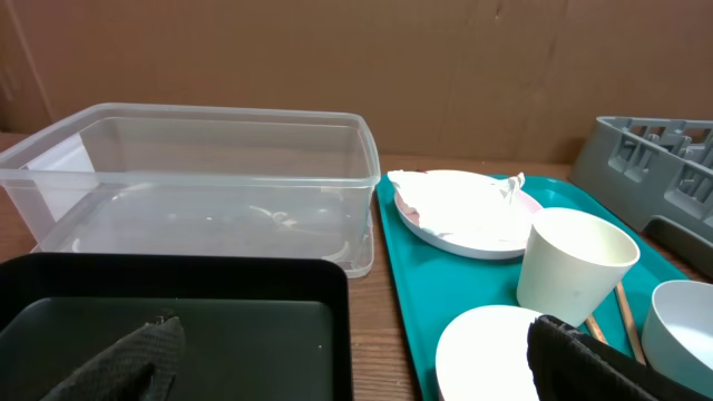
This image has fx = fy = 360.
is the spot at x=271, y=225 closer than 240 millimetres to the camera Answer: no
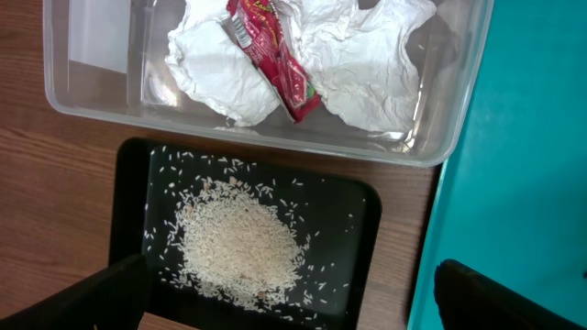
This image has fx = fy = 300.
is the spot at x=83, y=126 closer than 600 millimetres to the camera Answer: yes
